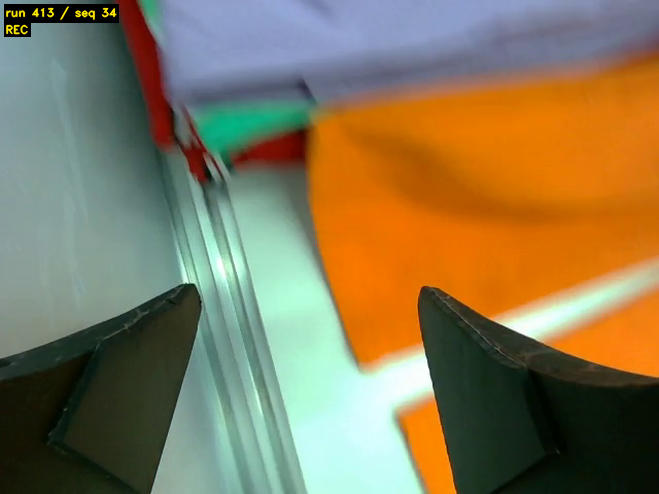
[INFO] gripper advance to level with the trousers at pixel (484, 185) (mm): 150
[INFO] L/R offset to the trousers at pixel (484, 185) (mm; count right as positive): 127
